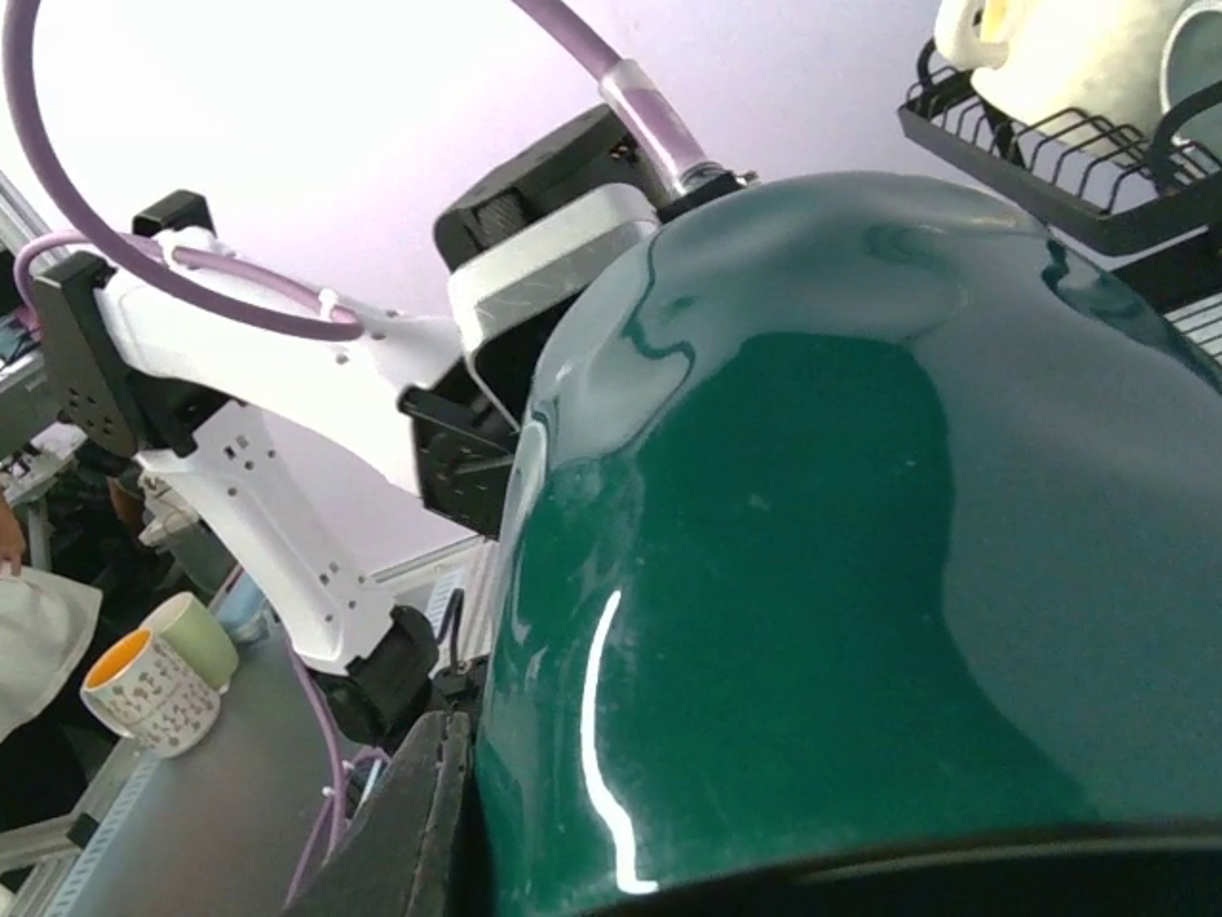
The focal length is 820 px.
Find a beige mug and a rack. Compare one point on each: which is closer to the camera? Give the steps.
Beige mug: pixel (153, 702), depth ≈ 85.7 cm
Rack: pixel (1200, 220), depth ≈ 29.0 cm
Depths: 29.0 < 85.7
Closer to the camera: rack
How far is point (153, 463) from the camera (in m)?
0.450
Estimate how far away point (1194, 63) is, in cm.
32.0
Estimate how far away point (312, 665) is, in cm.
56.6
